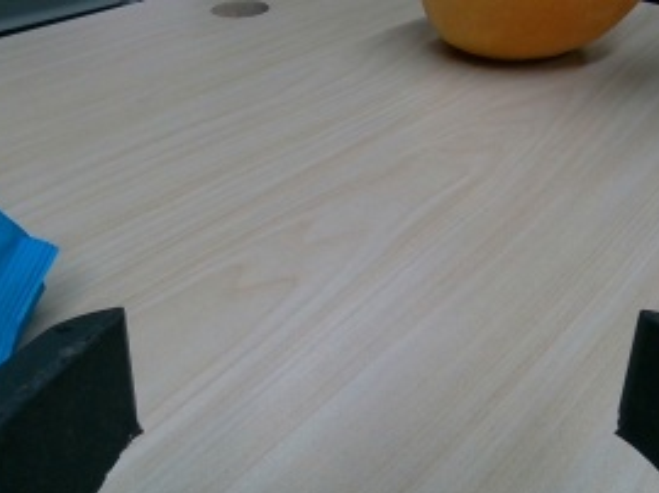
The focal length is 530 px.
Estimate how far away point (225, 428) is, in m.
0.159
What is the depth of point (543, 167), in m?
0.263
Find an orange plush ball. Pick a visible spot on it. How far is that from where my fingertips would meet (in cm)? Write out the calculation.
Where the fingertips would meet: pixel (377, 323), depth: about 11.2 cm
Orange plush ball: pixel (499, 30), depth: about 32.1 cm
Forward = object depth - fingertip depth = 32.1 - 11.2 = 20.9 cm
Right of the fingertips: about 9.5 cm
Down from the fingertips: about -16.7 cm
Straight-line distance = sqrt(forward^2 + right^2 + down^2) = sqrt(20.9^2 + 9.5^2 + (-16.7)^2) = 28.4 cm
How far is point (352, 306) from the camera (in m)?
0.195
